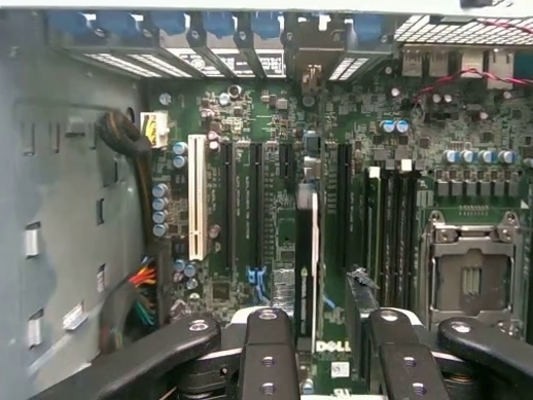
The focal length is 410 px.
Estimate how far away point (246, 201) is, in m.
0.288
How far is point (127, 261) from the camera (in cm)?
26.2
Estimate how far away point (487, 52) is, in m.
0.258
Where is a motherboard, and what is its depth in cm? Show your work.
Position in the image: (247, 153)
Edge pixels: (154, 231), (531, 218)
Span in the image = √((531 − 154)² + (231 − 218)²) = 377 px
Real span ≈ 27.1 cm
Distance = focal length × real span / span in the image = 410 × 27.1 / 377 = 29.5 cm
